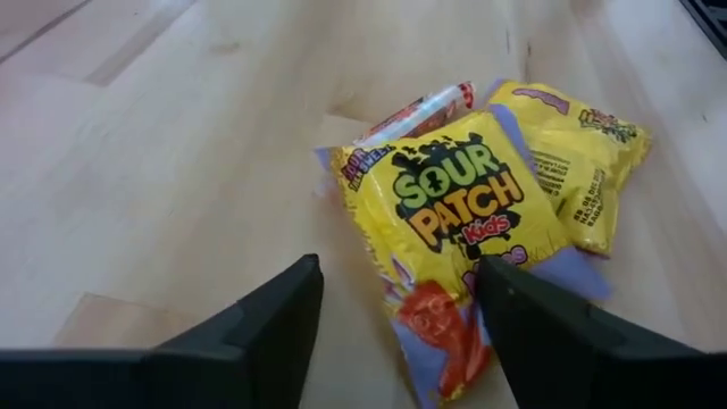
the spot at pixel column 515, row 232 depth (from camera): 3.9 inches.
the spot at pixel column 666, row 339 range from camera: 2.4 inches.
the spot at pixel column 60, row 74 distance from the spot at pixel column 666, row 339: 7.7 inches.
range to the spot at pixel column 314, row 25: 6.9 inches.
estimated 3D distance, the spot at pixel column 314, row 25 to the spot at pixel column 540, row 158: 4.8 inches.
